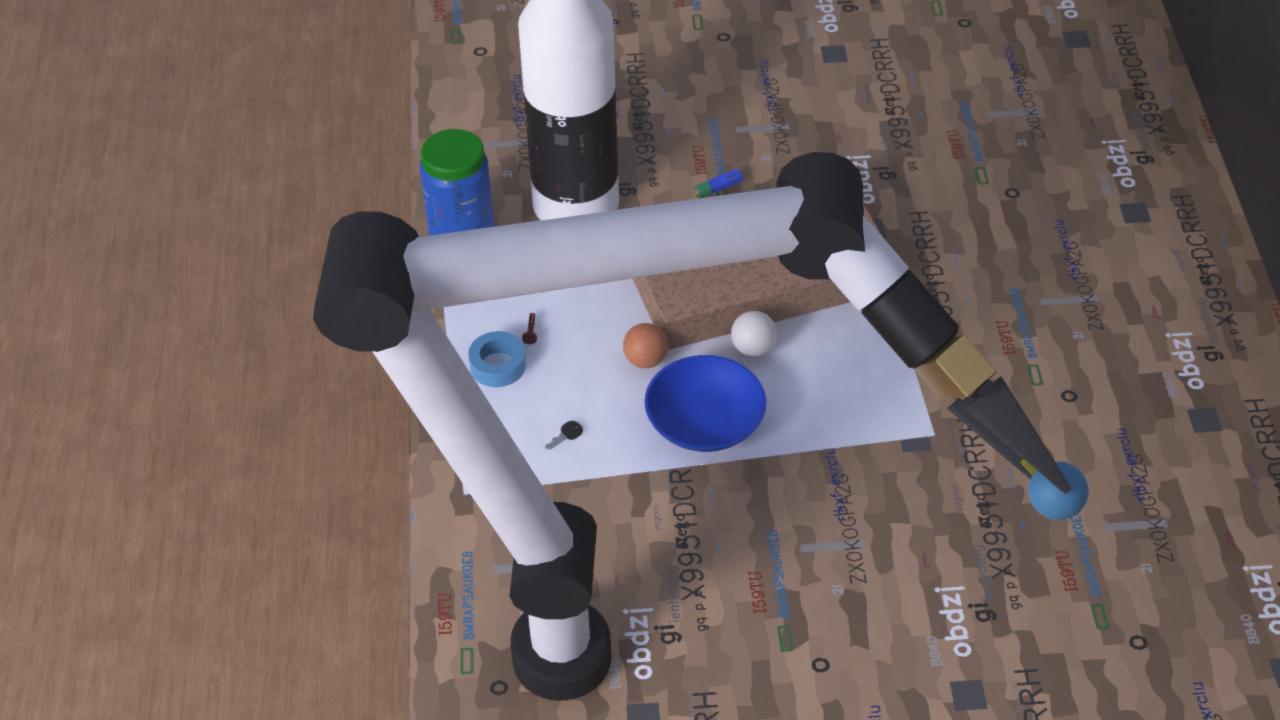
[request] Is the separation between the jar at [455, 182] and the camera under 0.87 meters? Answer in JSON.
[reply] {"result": false}
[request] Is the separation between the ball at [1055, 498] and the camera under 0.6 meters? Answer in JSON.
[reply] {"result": false}
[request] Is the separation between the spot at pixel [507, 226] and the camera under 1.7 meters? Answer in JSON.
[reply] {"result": true}
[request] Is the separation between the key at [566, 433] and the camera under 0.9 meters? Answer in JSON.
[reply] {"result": false}
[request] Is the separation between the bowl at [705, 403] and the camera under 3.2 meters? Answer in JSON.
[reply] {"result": true}
